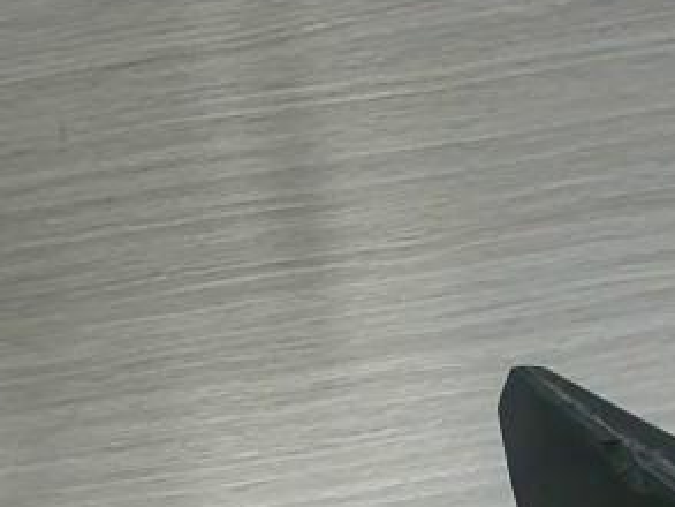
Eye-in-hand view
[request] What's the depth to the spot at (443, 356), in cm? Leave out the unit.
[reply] 37.7
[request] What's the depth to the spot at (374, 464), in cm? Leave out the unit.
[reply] 37.4
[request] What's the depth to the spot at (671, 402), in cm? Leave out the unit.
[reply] 38.4
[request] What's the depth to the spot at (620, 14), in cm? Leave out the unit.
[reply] 38.6
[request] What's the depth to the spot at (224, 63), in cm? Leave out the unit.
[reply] 37.1
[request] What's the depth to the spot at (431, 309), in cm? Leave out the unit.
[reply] 37.7
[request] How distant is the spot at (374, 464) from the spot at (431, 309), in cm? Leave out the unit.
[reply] 6.8
